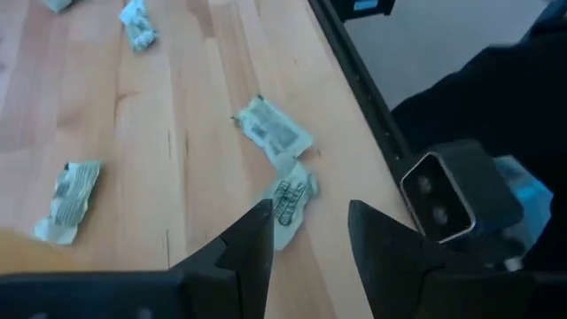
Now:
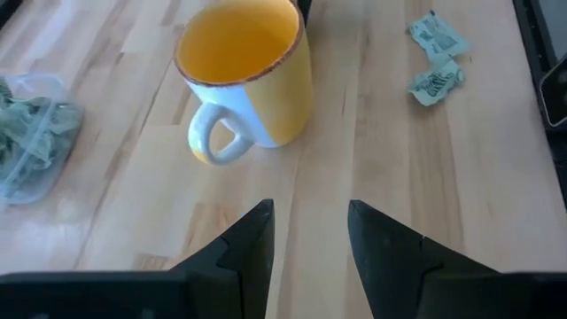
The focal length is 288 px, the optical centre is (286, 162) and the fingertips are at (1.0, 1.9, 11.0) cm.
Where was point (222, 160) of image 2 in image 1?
out of view
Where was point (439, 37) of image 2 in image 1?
[276, 130]
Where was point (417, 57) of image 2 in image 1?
[256, 161]
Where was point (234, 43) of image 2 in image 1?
out of view
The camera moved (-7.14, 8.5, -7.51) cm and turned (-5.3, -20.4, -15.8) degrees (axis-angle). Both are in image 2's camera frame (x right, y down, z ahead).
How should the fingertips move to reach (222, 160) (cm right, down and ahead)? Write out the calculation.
In image 1: out of view, so can't triangulate
Depth ≈ 21.1 cm
Right of the camera = (x - centre x) × depth / focal length = (222 - 286) × 21.1 / 288 = -4.7 cm
Down from the camera = (y - centre y) × depth / focal length = (160 - 162) × 21.1 / 288 = -0.1 cm
Offset = (right, down, depth) - fingertips = (-4.7, -0.1, 21.1) - (1.0, 1.9, 11.0) = (-5.7, -2.0, 10.1) cm
Would closing now pinch that exact spot? no
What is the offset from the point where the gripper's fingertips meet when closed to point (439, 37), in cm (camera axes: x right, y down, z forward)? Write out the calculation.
In image 1: (276, 130)
Lens distortion: small
Corrected for the turn = (276, 130) rotated by (5.3, 20.4, 15.8) degrees = (395, 113)
Disparity in y = 113 - 37 = 76 px
Pixels from centre = 113 - 162 = -49 px
Depth = (focal length × move down - pixels from centre × move ahead) / disparity = (288 × 8.5 - (-49) × (-7.51)) / 76 = (2448 - 367.99) / 76 = 2080.01 / 76 = 27.4 cm
Right of the camera ≈ 14.8 cm
Down from the camera ≈ -12.0 cm
Offset = (right, down, depth) - fingertips = (14.8, -12.0, 27.4) - (1.0, 1.9, 11.0) = (13.8, -13.9, 16.4) cm
Would closing now pinch that exact spot? no
